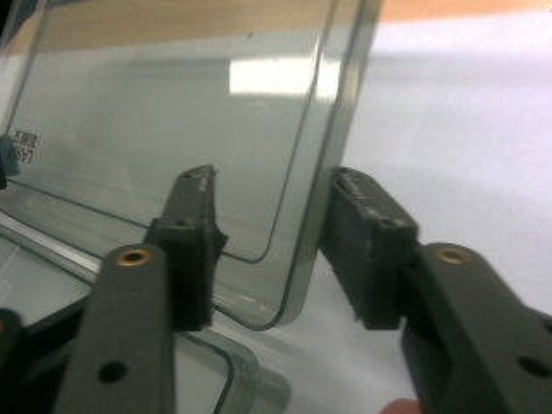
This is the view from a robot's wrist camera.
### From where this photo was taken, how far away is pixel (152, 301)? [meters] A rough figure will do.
about 0.06 m

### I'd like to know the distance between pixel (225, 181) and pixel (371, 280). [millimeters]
about 94 mm

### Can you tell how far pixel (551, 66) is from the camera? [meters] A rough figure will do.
about 0.14 m

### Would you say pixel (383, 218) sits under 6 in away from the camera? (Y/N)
Y

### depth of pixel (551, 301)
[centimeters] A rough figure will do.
about 10 cm

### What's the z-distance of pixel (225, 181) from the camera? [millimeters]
about 160 mm

